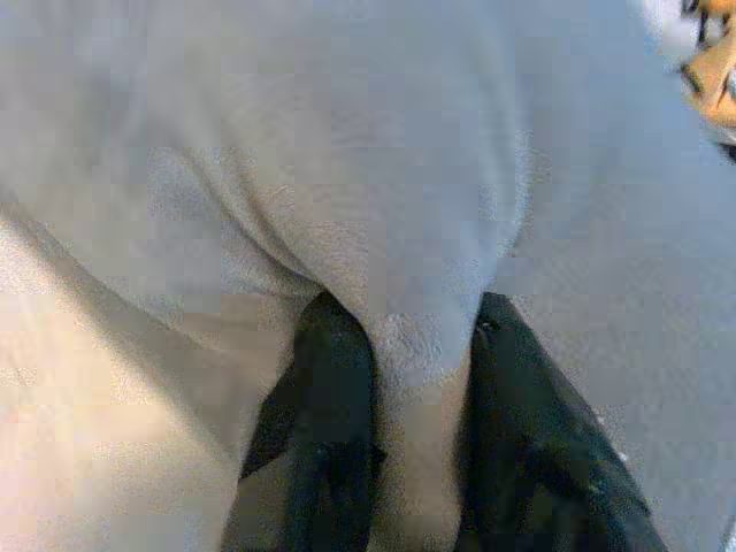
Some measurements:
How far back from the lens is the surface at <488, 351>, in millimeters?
68 mm
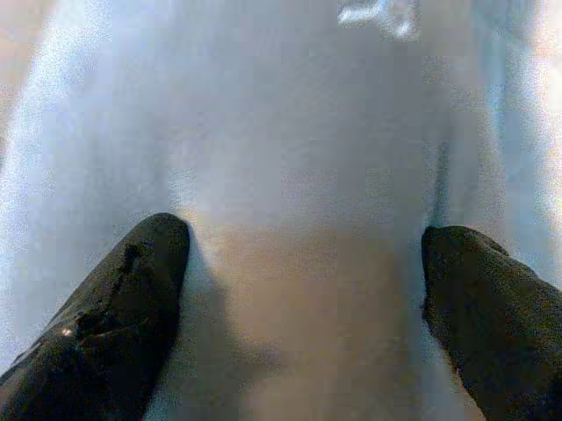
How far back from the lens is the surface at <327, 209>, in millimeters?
93 mm
